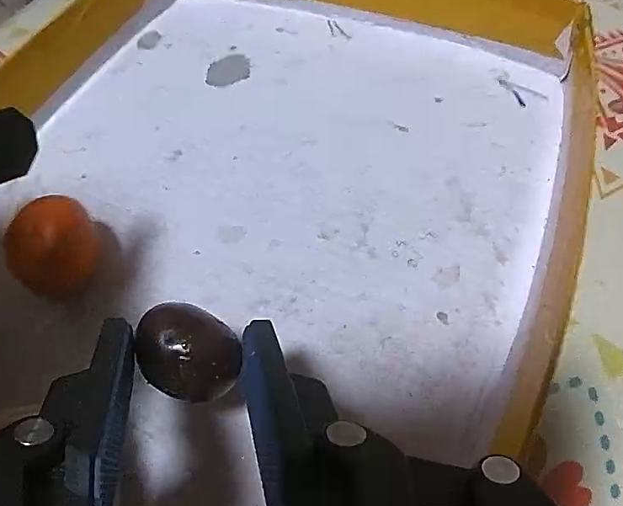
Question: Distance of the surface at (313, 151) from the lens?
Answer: 7.9 inches.

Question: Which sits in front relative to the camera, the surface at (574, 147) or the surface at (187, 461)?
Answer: The surface at (187, 461).

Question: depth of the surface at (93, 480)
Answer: 2.8 inches.

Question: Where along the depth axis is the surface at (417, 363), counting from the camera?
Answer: 6.1 inches.

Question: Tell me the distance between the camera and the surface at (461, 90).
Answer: 8.4 inches.

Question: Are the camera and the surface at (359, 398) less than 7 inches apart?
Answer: Yes.

